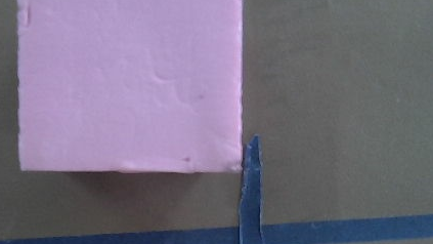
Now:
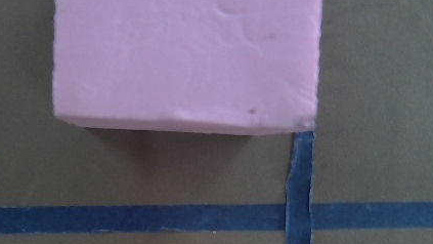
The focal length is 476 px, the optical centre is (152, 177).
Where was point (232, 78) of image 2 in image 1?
[170, 133]
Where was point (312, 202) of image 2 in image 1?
[262, 224]
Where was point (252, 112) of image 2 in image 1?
[187, 160]
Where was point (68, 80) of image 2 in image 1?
[31, 141]
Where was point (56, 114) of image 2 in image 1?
[22, 169]
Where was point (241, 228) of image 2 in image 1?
out of view
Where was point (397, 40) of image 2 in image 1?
[331, 77]
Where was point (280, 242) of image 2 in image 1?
out of view
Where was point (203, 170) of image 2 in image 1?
[164, 200]
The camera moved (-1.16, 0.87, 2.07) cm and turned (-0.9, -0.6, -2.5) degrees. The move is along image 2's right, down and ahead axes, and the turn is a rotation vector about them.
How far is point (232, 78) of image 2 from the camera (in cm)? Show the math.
Match in image 1: (170, 133)
Lens distortion: small
Without the rotation = (170, 133) rotated by (0.9, 0.6, 2.5) degrees = (177, 126)
Parallax in x = 177 - 232 = -55 px
Pixels from centre = 177 - 152 = 25 px
Depth = (focal length * move right - pixels from centre * move ahead) / parallax = (476 * (-1.16) - 25 * 2.07) / (-55) = (-552.16 - 51.75) / (-55) = -603.91 / (-55) = 11.0 cm
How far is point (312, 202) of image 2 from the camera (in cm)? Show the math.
Match in image 1: (262, 224)
Lens distortion: small
Without the rotation = (262, 224) rotated by (0.9, 0.6, 2.5) degrees = (265, 221)
Parallax in x = 265 - 312 = -47 px
Pixels from centre = 265 - 152 = 113 px
Depth = (focal length * move right - pixels from centre * move ahead) / parallax = (476 * (-1.16) - 113 * 2.07) / (-47) = (-552.16 - 233.91) / (-47) = -786.07 / (-47) = 16.7 cm
